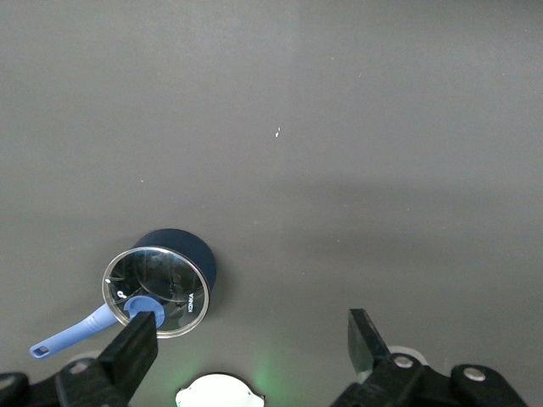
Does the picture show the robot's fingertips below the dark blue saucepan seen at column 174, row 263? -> yes
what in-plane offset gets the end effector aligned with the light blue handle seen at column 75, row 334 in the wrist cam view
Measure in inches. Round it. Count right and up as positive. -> -11, -6
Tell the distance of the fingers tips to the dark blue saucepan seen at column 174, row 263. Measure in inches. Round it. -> 15
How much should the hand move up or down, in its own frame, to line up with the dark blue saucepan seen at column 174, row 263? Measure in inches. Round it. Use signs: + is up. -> -2
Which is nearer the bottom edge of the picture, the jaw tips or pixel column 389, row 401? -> pixel column 389, row 401
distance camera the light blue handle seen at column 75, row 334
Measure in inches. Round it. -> 19
